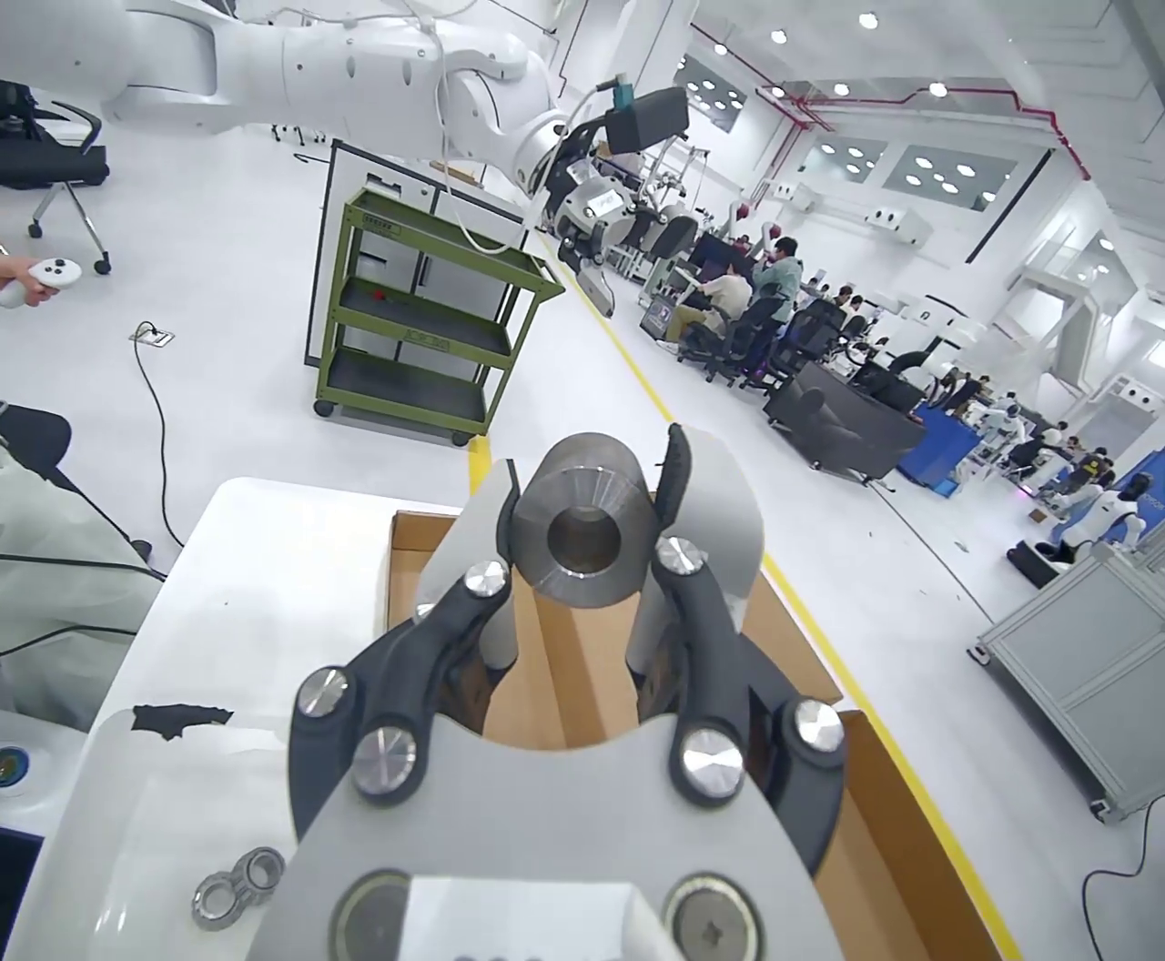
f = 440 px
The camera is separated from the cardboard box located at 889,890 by 28.2 cm.
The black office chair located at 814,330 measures 39.5 cm across.
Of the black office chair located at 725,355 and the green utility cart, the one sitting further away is the black office chair.
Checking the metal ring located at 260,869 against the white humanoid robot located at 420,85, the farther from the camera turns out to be the white humanoid robot.
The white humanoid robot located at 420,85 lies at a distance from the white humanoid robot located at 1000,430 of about 565.4 cm.
